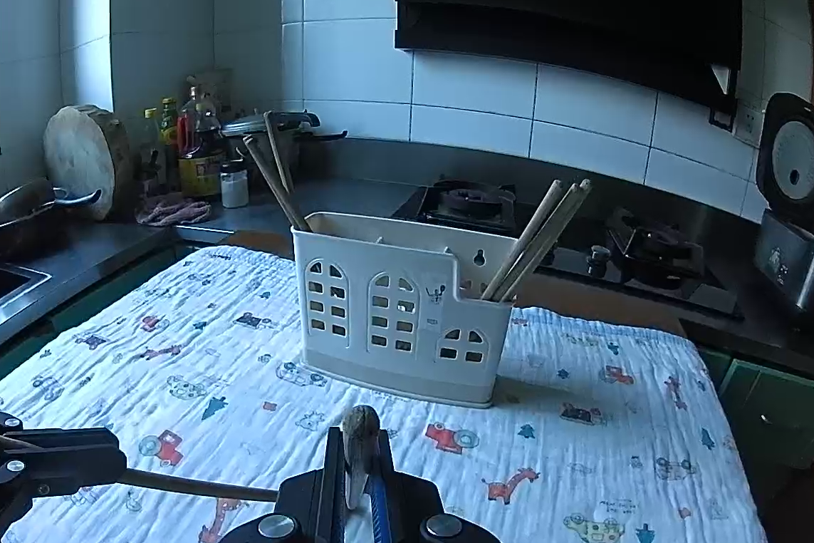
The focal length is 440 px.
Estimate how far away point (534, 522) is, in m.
0.276
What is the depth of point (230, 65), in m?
1.182
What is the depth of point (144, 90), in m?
0.976
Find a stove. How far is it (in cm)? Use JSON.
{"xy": [627, 251], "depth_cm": 75.9}
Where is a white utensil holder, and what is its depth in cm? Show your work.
Location: (394, 315)
Endpoints: (299, 293), (507, 323)
Size in the image = √((507 - 299)² + (323 - 293)²) = 210 px
Actual size ≈ 18.6 cm
Depth = focal length × actual size / size in the image = 440 × 18.6 / 210 = 39.0 cm
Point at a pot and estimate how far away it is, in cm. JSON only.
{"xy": [22, 219], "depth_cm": 72.2}
